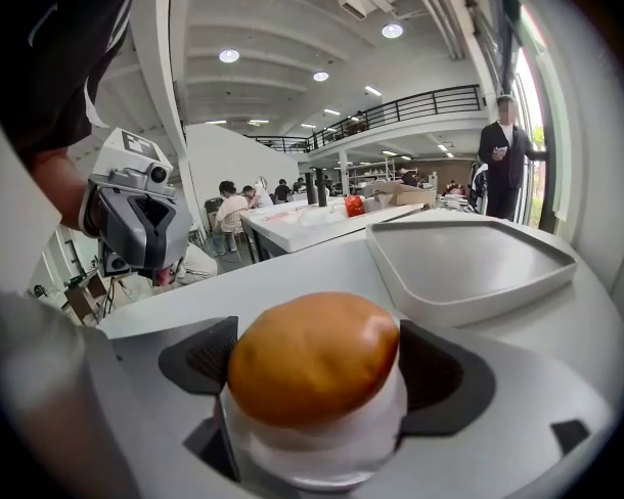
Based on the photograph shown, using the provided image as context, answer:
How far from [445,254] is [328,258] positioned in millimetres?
202

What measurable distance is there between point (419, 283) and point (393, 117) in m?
6.05

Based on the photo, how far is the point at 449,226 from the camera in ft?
0.96

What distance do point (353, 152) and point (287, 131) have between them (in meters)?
3.06

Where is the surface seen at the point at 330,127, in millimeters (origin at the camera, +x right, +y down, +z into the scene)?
(778, -5046, 5284)

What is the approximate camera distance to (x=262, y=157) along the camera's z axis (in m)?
4.63

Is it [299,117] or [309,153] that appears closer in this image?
[299,117]

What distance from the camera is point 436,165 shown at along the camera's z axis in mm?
4467

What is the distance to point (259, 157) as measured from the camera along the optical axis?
4.57 meters

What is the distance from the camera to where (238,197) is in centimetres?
195.6

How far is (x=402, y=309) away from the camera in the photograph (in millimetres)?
131

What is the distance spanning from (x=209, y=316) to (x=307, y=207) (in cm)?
66.5

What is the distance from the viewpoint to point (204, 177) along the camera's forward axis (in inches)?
138.09

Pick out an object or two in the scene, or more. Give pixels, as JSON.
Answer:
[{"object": "plate", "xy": [319, 453]}]

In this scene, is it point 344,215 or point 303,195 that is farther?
point 303,195

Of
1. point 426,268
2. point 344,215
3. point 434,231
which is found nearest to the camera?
point 426,268

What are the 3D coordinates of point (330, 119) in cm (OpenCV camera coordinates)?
(76.3, -528.6, 504.6)

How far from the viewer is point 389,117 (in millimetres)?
3802
